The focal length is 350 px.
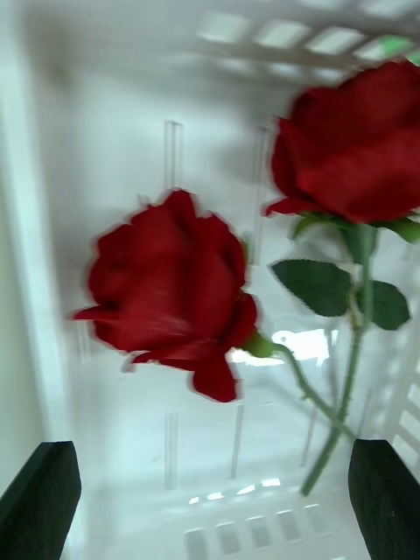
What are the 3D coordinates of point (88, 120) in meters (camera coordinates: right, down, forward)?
(-0.055, -0.076, 0.161)

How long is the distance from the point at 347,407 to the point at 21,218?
25.1 cm

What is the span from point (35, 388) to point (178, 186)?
5.87 inches

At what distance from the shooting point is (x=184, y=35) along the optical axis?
15.5 cm

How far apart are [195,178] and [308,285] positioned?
89 millimetres

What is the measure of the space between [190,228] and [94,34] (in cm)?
9.6

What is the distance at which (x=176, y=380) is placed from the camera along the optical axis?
0.716ft

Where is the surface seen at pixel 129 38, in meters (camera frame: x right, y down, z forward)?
(-0.034, -0.109, 0.153)

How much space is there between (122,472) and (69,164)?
0.654 ft

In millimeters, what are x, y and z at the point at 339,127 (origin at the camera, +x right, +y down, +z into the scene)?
(55, -64, 141)

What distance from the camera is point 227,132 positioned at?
0.173 m

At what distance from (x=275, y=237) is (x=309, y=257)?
0.086ft

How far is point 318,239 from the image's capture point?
0.663 ft

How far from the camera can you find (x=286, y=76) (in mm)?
167

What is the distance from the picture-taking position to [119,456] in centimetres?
22.9

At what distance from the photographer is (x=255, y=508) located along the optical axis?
27.1cm

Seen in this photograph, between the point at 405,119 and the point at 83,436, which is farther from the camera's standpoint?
the point at 83,436

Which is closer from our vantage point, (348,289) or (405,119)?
(405,119)

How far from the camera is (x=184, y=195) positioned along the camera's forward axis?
15.7 cm

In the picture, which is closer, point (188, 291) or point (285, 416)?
point (188, 291)

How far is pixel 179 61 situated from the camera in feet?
0.520
